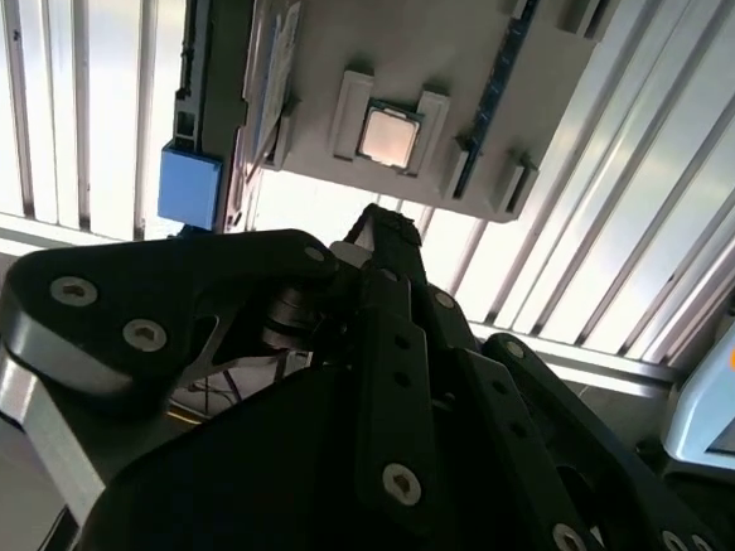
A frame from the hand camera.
> closer to camera: the point at <66, 315> or the point at <339, 97>?
The point at <66, 315>
> What's the distance to the point at <17, 242> from the camera position in mm? A rough figure will do.
368 mm
> Next, the distance between the point at <729, 121> and the point at <496, 48>. Measure in mm. A rough figure will do.
163 mm
> Distance from the point at <363, 189> to the point at <66, 315> in mm? A rough figure will do.
280 mm
> Estimate how far from the lens the point at <496, 48> is. Measure in mm. A rough figure will do.
289 mm
> Let me check the distance from the point at <634, 165> to the point at <17, 242>. Measure in mm. A rough figure will do.
449 mm
